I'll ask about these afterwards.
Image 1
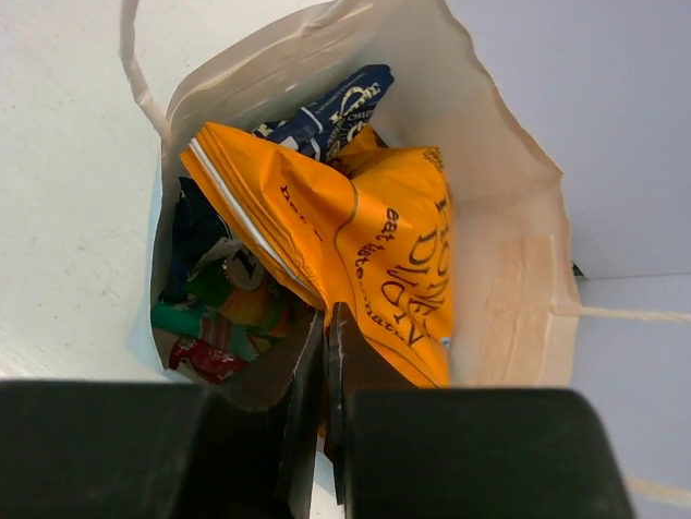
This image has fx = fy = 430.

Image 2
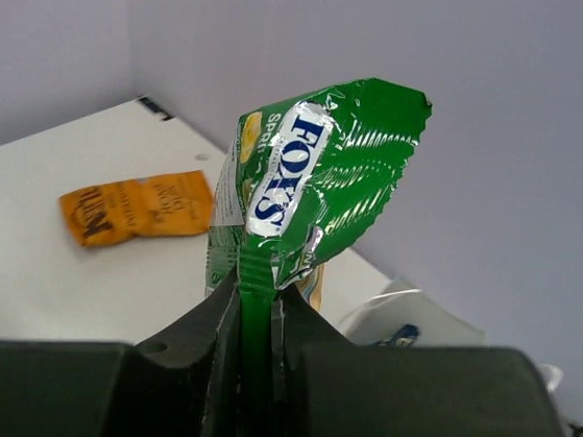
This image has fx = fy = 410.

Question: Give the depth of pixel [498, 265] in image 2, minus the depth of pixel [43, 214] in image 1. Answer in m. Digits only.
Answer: 0.322

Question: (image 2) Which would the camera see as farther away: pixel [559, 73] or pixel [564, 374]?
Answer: pixel [564, 374]

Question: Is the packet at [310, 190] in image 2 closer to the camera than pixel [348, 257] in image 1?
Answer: yep

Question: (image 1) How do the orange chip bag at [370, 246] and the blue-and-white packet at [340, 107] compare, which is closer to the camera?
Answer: orange chip bag

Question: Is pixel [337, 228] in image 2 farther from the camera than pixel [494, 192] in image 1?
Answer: nope

